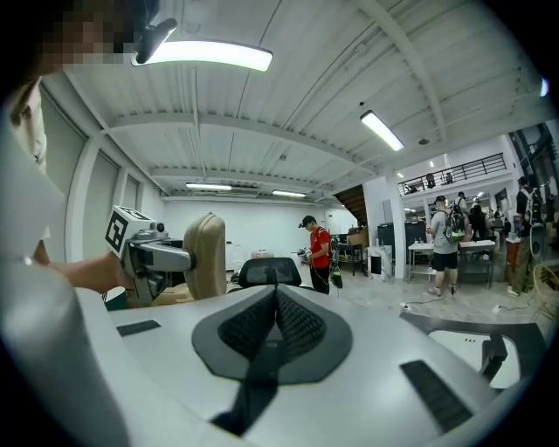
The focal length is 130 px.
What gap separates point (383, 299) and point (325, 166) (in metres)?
3.206

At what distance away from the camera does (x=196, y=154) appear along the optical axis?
89.82 inches

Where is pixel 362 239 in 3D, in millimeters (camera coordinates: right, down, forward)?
(2421, 544, 3483)

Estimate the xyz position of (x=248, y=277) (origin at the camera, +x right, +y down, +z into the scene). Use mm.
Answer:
(-184, 328, 726)

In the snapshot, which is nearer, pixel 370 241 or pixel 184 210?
pixel 370 241

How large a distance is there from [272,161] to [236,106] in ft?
5.243

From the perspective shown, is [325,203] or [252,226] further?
[325,203]

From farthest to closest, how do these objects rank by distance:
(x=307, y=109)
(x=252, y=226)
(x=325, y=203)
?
(x=325, y=203) > (x=252, y=226) > (x=307, y=109)

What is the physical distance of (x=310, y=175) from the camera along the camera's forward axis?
12.376 ft

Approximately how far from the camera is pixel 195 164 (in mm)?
2655

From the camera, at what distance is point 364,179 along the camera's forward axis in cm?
339.6

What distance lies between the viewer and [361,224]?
5.184 meters

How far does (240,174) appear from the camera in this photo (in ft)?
10.786

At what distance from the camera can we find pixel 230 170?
10.335 feet

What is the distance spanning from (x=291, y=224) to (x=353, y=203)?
8.514 feet

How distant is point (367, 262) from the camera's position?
324.0cm

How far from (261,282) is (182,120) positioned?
2.139m
